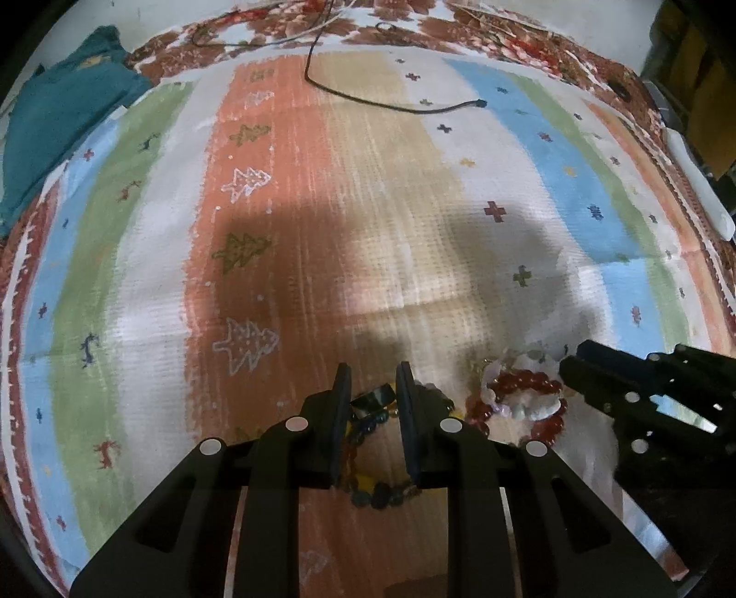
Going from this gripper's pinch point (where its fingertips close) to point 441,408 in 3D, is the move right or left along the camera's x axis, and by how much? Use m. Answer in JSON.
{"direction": "right", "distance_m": 0.023}

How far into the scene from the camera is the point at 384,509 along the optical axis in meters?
0.128

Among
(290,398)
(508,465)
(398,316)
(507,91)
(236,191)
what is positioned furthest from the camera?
(507,91)

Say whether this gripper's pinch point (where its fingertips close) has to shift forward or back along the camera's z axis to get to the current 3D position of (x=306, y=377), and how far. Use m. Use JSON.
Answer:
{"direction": "forward", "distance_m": 0.023}

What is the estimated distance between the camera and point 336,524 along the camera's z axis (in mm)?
121

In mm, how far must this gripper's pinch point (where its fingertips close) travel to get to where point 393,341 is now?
39

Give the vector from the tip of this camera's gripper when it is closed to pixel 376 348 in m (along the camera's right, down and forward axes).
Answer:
(0.002, -0.008, 0.033)

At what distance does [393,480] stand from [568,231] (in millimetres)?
243

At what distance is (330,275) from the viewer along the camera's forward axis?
0.574 ft

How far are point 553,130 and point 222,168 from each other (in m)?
0.403

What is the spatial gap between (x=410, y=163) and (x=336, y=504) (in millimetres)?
250

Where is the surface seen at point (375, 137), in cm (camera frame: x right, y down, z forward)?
(0.3, -14.9, 22.4)

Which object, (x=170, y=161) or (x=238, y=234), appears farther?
(x=170, y=161)

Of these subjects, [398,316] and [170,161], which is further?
[170,161]

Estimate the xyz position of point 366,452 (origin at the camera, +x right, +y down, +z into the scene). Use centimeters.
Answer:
(-0.4, 8.2, 14.1)

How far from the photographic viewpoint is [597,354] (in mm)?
113

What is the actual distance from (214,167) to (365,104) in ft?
0.534

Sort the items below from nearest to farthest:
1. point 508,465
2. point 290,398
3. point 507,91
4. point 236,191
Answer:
point 508,465 → point 290,398 → point 236,191 → point 507,91

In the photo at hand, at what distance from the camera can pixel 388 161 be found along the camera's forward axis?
8.44 inches

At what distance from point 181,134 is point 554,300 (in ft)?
1.286

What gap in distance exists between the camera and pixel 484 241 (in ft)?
0.631

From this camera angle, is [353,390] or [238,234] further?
[238,234]

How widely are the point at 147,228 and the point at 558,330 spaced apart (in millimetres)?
332

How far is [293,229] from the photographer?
18.4cm

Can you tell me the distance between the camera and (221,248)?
0.173 meters

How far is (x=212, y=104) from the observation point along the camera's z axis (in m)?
0.233

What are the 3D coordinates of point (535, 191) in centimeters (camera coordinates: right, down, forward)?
(15.3, -10.5, 21.9)
